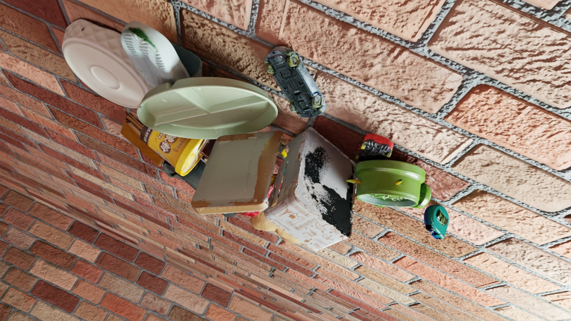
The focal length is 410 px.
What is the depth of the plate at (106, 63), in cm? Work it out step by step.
Opposite edges: (66, 28), (149, 90)
Physical size ≈ 20.0 cm
Size in the image = √((149 − 66)² + (90 − 28)²) = 104 px
Depth = focal length × physical size / size in the image = 410 × 20.0 / 104 = 78.8 cm
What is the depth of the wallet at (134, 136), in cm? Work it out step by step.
Opposite edges: (124, 121), (164, 161)
Physical size ≈ 13.9 cm
Size in the image = √((164 − 124)² + (161 − 121)²) = 57 px
Depth = focal length × physical size / size in the image = 410 × 13.9 / 57 = 100.0 cm
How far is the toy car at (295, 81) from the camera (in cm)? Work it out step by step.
Opposite edges: (274, 48), (315, 117)
Physical size ≈ 11.9 cm
Size in the image = √((315 − 274)² + (117 − 48)²) = 80 px
Depth = focal length × physical size / size in the image = 410 × 11.9 / 80 = 61.0 cm
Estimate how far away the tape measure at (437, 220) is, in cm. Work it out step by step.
Opposite edges: (436, 204), (436, 238)
Physical size ≈ 6.3 cm
Size in the image = 238 − 204 = 34 px
Depth = focal length × physical size / size in the image = 410 × 6.3 / 34 = 76.0 cm
